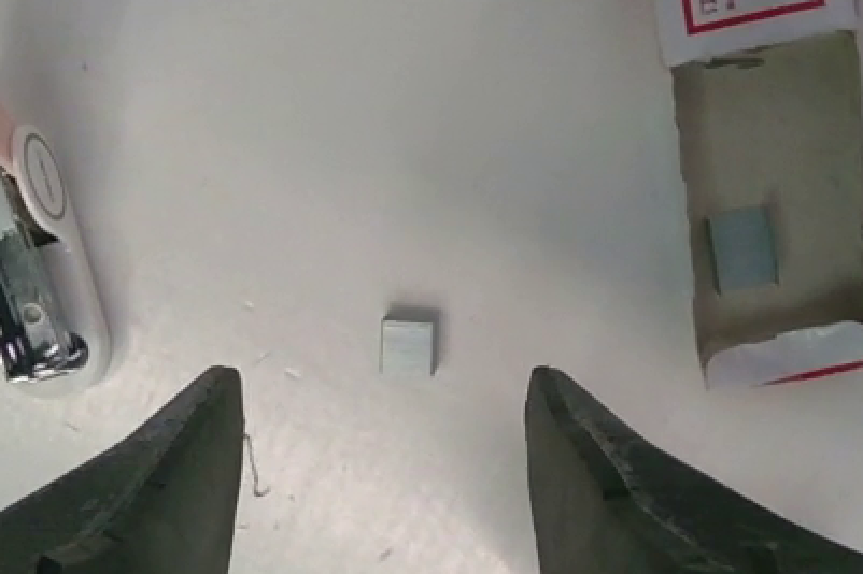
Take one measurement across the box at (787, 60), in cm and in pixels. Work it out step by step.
True size ~ 3.6 cm
Edge pixels: (674, 76), (855, 51)
Apparent size = sqrt((855 - 674)**2 + (76 - 51)**2) = 183 px
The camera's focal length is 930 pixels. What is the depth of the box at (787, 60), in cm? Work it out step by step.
Depth = focal length * true size / apparent size = 930 * 3.6 / 183 = 18.3 cm
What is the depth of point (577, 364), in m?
0.215
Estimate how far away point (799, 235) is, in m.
0.200
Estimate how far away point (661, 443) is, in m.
0.215
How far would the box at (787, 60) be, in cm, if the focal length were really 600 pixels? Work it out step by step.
Depth = focal length * true size / apparent size = 600 * 3.6 / 183 = 11.8 cm
